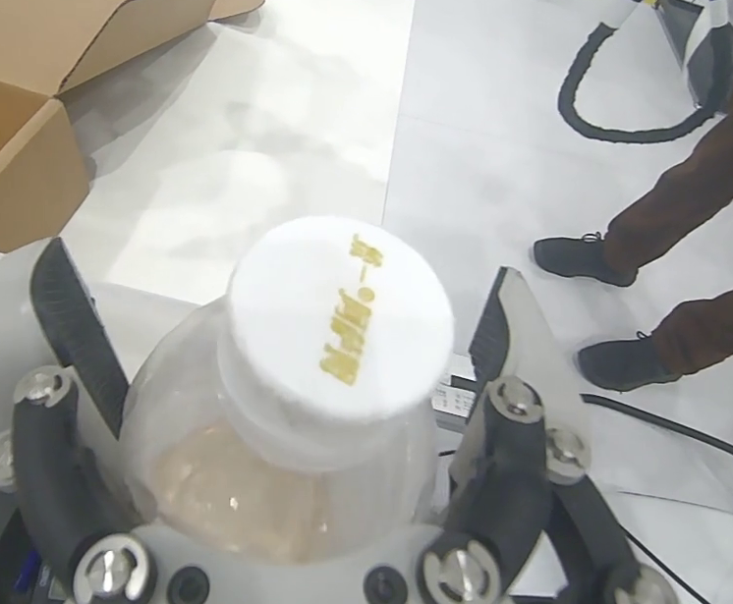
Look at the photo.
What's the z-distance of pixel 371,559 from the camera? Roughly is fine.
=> approx. 7 cm
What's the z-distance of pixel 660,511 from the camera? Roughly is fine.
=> approx. 70 cm
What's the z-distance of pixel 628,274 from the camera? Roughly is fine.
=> approx. 124 cm
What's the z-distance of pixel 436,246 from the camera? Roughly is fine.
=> approx. 123 cm
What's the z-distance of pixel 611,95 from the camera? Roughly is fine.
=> approx. 173 cm
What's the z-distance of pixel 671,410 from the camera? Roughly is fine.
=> approx. 116 cm
